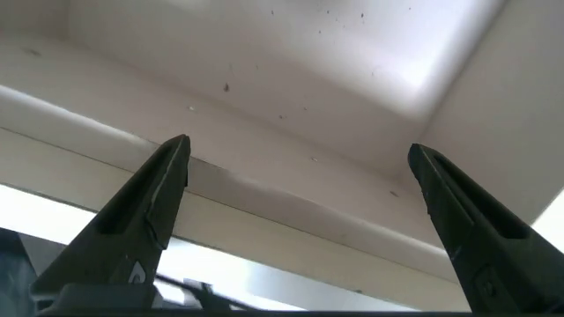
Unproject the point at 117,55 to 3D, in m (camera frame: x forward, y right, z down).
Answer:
(0.234, -0.132, -0.083)

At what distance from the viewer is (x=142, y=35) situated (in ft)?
0.749

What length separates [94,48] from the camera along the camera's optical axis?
0.742 feet

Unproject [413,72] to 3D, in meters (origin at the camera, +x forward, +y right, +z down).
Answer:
(0.255, 0.118, -0.075)

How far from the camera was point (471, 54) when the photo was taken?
252 mm

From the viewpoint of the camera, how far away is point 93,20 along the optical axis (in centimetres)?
22.3

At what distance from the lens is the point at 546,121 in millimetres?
176

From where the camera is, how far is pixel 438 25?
240mm

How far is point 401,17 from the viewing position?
0.235m

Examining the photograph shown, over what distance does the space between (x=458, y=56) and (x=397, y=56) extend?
56mm

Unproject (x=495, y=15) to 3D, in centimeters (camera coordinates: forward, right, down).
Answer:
(23.9, 18.0, -11.8)

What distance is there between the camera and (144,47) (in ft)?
0.760

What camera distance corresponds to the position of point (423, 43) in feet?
0.807
